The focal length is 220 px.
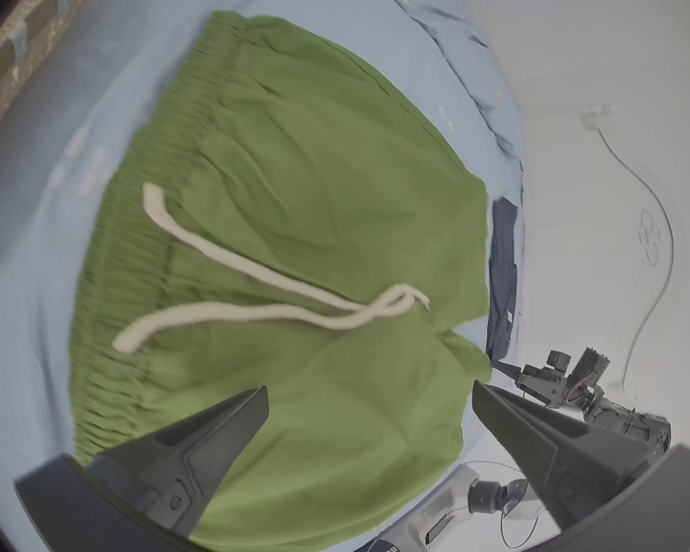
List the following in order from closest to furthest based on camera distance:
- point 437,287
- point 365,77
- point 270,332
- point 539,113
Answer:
point 270,332 → point 365,77 → point 437,287 → point 539,113

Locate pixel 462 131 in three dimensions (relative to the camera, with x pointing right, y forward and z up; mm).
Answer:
(220, 349, 284)

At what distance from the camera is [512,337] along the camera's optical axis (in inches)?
25.27

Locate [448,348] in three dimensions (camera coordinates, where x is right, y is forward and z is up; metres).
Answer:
(0.123, 0.242, -0.087)

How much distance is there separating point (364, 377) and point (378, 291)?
0.07 m

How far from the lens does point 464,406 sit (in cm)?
35.2

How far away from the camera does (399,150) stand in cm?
17.5

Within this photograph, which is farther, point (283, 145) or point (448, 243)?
point (448, 243)

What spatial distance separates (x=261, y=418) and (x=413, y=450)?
26.0 cm

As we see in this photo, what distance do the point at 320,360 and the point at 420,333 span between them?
0.12 metres

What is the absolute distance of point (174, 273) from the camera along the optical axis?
3.49 inches

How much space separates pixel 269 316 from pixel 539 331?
0.98 meters

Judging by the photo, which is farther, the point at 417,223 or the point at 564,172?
the point at 564,172

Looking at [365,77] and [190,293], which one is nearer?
[190,293]

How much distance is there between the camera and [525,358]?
26.80 inches

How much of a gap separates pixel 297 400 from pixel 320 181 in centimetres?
12.5

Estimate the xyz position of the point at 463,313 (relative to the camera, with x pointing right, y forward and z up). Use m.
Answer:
(0.167, 0.287, -0.054)

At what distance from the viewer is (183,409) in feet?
0.27

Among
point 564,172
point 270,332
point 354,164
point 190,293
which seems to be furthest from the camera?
point 564,172

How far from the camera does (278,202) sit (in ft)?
0.36

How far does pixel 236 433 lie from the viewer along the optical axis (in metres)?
0.07

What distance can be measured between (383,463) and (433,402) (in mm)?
86

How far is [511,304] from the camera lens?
521mm
